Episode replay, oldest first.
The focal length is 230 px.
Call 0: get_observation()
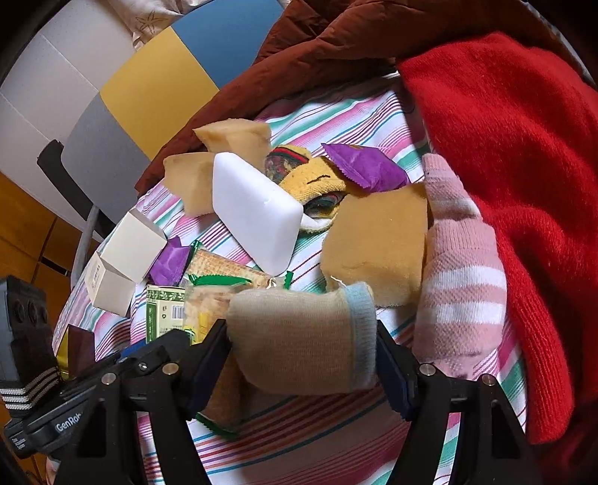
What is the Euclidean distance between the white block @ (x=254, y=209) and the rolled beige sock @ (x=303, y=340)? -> Approximately 90 mm.
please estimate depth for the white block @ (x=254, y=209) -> Approximately 145 mm.
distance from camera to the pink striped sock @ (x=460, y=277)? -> Approximately 77 mm.
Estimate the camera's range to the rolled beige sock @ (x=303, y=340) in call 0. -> Approximately 94 mm.
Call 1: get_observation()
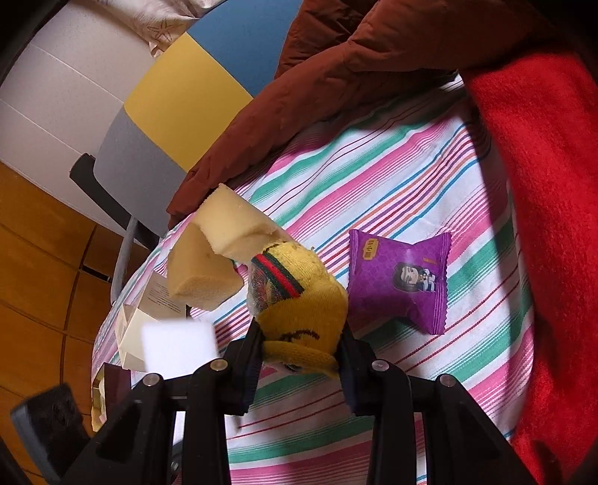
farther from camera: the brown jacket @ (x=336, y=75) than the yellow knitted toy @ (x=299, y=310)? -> Yes.
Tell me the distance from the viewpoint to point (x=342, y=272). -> Approximately 159 mm.
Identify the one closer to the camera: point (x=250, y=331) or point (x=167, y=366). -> Point (x=250, y=331).
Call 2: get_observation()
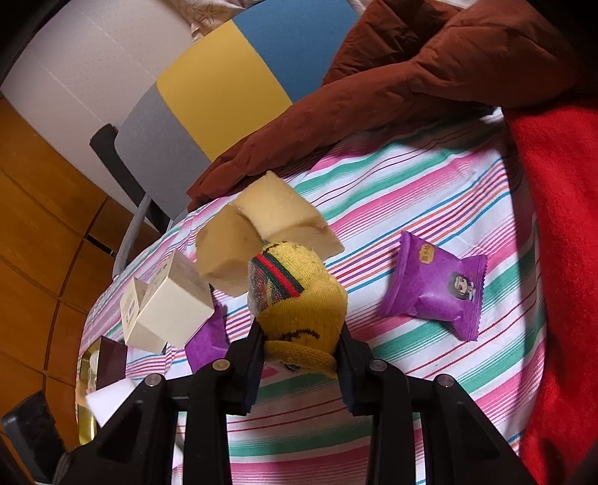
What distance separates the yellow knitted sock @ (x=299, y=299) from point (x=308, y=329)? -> Approximately 14 mm.
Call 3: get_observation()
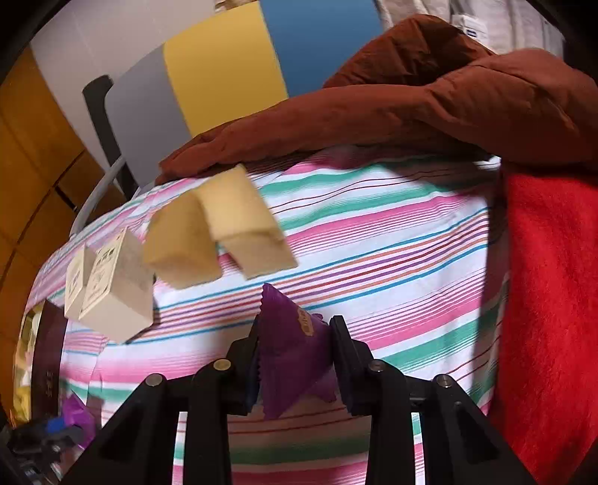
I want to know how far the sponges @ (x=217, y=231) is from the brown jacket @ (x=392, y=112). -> Approximately 164 mm.
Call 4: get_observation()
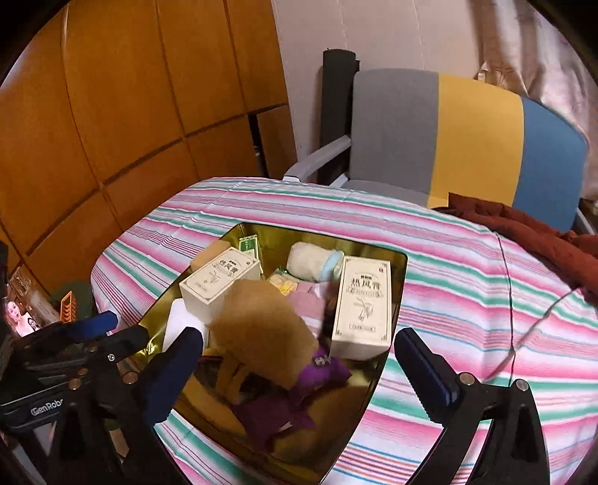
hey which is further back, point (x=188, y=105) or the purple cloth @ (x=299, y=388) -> Point (x=188, y=105).
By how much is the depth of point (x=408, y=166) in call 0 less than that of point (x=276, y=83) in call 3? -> 412 mm.
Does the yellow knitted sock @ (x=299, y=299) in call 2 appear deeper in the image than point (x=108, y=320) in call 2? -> No.
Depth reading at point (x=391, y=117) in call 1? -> Approximately 186 mm.
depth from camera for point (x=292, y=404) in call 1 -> Approximately 135 mm.
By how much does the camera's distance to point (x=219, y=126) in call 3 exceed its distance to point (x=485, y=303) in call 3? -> Approximately 252 mm.
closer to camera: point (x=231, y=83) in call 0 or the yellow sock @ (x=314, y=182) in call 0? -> The yellow sock @ (x=314, y=182) in call 0.
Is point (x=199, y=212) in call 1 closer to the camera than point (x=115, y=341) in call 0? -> Yes.
